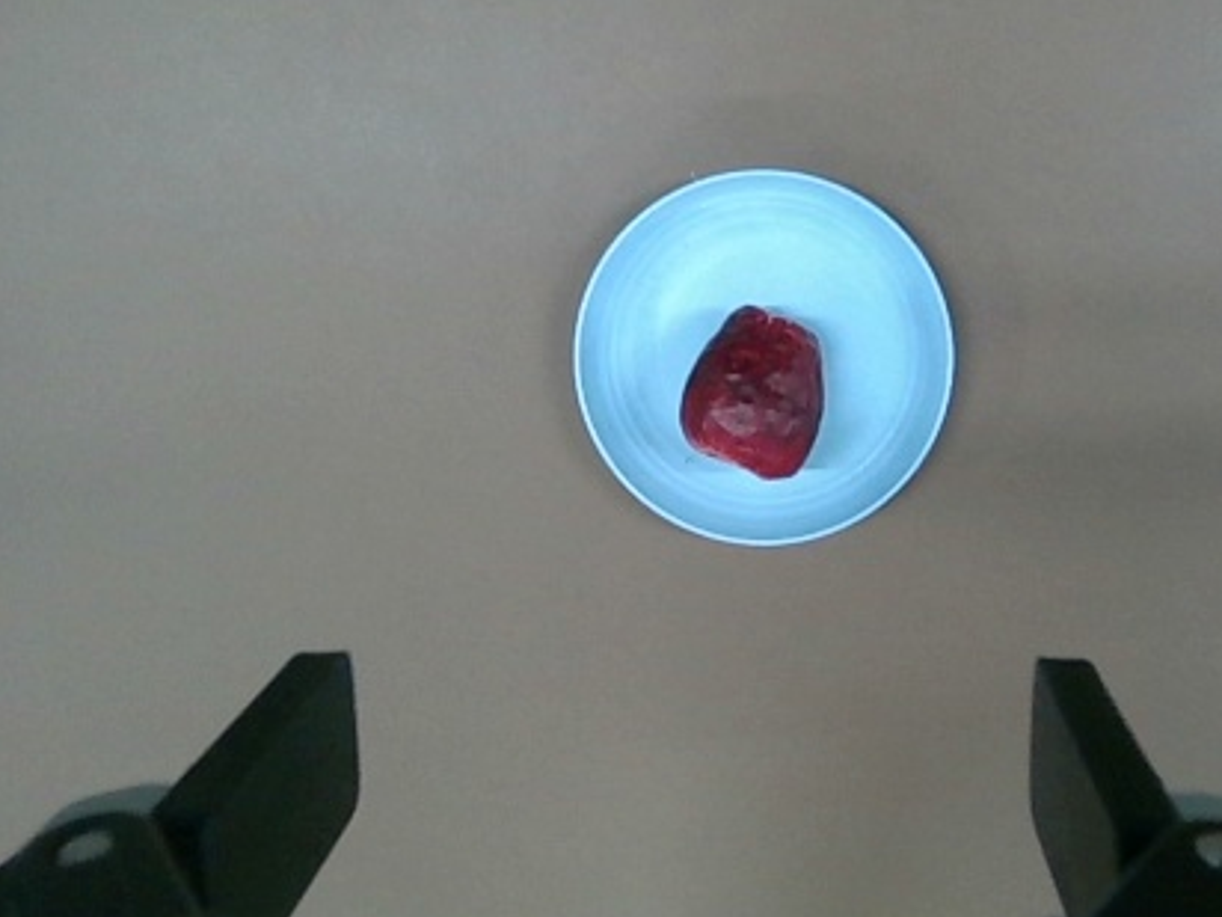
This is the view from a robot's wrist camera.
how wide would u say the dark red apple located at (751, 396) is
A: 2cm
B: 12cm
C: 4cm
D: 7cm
D
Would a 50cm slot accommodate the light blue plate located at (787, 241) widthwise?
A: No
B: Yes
B
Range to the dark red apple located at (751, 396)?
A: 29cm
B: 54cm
B
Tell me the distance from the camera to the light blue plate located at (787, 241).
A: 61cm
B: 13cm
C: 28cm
A
